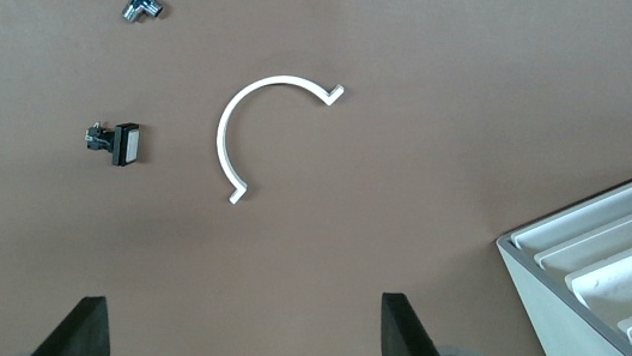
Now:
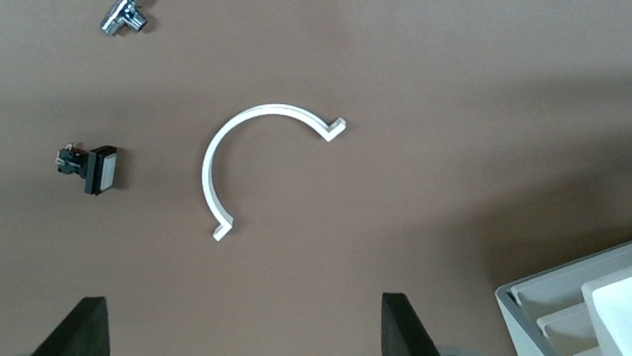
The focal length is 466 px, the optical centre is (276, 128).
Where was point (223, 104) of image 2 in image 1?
[233, 79]
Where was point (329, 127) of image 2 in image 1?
[329, 93]
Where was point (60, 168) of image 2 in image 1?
[89, 145]
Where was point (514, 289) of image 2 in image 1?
[514, 237]
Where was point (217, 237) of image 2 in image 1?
[232, 202]
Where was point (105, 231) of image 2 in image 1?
[131, 203]
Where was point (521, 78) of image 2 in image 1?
[500, 39]
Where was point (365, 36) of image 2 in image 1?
[357, 9]
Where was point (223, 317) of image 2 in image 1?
[242, 279]
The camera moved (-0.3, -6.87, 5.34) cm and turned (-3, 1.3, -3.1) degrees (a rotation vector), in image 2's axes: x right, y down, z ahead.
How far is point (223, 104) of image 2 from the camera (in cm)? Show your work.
Match in image 1: (233, 79)
Lens distortion: small
With the camera's turn undone = (233, 79) rotated by (3, -1.3, 3.1) degrees = (225, 51)
Disparity in y = 51 − 104 = -53 px
Pixels from centre = 51 − 128 = -77 px
Depth = (focal length × move down − pixels from centre × move ahead) ÷ disparity = (466 × (-6.87) − (-77) × 5.34) ÷ (-53) = (-3201.42 − (-411.18)) ÷ (-53) = -2790.24 ÷ (-53) = 52.6 cm
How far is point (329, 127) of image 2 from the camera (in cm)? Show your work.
Match in image 1: (329, 93)
Lens distortion: small
With the camera's turn undone = (329, 93) rotated by (3, -1.3, 3.1) degrees = (321, 71)
Disparity in y = 71 − 127 = -56 px
Pixels from centre = 71 − 128 = -57 px
Depth = (focal length × move down − pixels from centre × move ahead) ÷ disparity = (466 × (-6.87) − (-57) × 5.34) ÷ (-56) = (-3201.42 − (-304.38)) ÷ (-56) = -2897.04 ÷ (-56) = 51.7 cm
